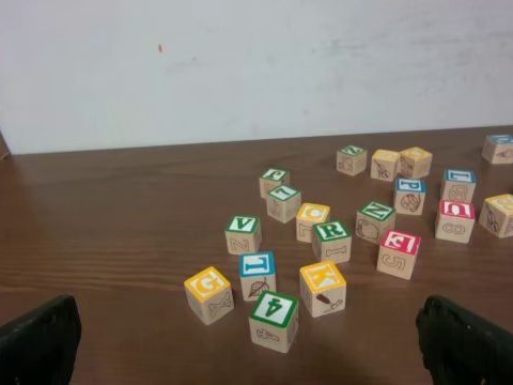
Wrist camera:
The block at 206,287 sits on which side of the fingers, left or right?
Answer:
left
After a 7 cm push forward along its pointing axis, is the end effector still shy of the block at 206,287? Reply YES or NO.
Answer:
YES
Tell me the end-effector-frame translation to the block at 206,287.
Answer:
left by 3.2 cm / down by 12.5 cm / forward by 15.3 cm
